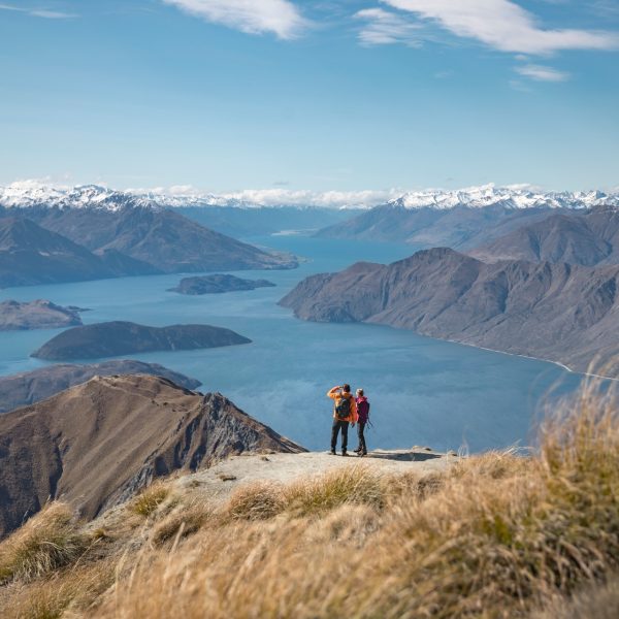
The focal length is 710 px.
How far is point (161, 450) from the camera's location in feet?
254

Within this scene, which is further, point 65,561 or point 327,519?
point 65,561

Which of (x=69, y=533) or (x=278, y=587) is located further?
(x=69, y=533)

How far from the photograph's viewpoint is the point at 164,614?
560cm

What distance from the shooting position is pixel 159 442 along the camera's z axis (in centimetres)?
7950

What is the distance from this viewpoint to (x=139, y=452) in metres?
78.9

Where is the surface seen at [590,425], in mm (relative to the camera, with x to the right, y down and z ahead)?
(2763, 1141, 6961)

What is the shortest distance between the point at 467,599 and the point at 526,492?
1.42 metres

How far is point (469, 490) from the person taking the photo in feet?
23.3

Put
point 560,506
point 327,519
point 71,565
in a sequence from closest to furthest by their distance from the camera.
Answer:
point 560,506, point 327,519, point 71,565

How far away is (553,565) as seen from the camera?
19.2 feet

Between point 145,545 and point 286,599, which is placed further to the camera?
point 145,545

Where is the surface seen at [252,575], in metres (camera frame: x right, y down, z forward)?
(-0.49, 2.27, 6.05)

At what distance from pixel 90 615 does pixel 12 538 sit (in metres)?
4.98

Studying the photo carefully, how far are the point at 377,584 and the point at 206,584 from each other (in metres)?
1.34

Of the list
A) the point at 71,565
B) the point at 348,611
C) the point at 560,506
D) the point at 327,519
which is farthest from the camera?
the point at 71,565

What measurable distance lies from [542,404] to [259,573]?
411 centimetres

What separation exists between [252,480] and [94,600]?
292 inches

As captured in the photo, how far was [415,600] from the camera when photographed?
538 centimetres

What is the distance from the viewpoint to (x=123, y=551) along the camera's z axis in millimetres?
11094

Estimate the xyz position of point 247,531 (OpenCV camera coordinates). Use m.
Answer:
(-0.71, 2.53, 8.07)

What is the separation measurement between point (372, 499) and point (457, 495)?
353 cm

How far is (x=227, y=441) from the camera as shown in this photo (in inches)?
3054
